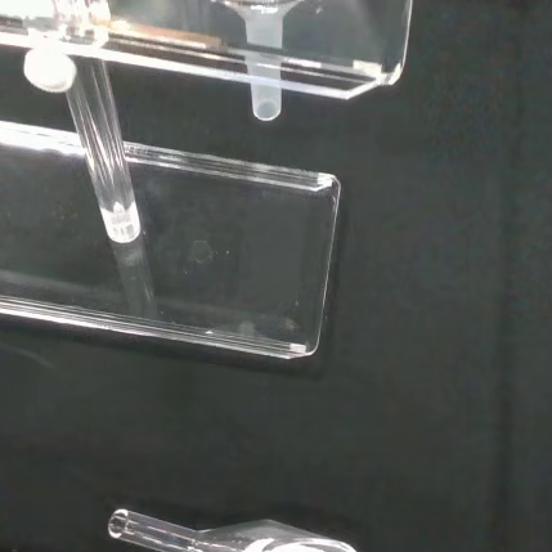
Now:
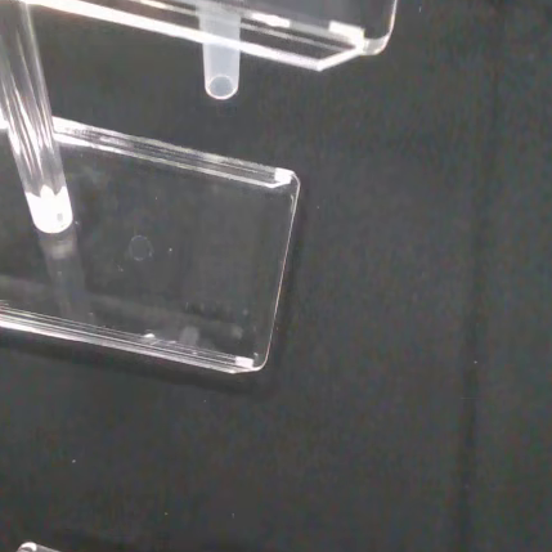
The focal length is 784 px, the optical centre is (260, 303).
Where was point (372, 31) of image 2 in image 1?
[388, 67]
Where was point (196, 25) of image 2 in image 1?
[245, 70]
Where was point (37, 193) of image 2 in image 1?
[111, 209]
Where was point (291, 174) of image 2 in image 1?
[332, 177]
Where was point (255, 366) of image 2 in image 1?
[307, 351]
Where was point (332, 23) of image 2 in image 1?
[355, 62]
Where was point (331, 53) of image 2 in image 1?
[356, 85]
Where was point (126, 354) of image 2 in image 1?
[193, 346]
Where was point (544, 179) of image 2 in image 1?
out of view
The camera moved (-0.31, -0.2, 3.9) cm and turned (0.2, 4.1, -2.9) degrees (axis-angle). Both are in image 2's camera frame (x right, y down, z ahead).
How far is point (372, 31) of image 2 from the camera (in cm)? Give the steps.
In image 1: (388, 67)
Lens distortion: small
Without the rotation = (388, 67) rotated by (-0.2, -4.1, 2.9) degrees = (342, 78)
Disparity in y = 78 - 31 = 47 px
Pixels from centre = 78 - 303 = -225 px
Depth = (focal length * move down - pixels from centre * move ahead) / disparity = (784 * (-0.2) - (-225) * 3.9) / 47 = (-156.8 - (-877.5)) / 47 = 720.7 / 47 = 15.3 cm
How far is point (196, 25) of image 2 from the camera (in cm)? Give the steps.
In image 1: (245, 70)
Lens distortion: small
Without the rotation = (245, 70) rotated by (-0.2, -4.1, 2.9) degrees = (201, 70)
Disparity in y = 70 - 25 = 45 px
Pixels from centre = 70 - 303 = -233 px
Depth = (focal length * move down - pixels from centre * move ahead) / disparity = (784 * (-0.2) - (-233) * 3.9) / 45 = (-156.8 - (-908.7)) / 45 = 751.9 / 45 = 16.7 cm
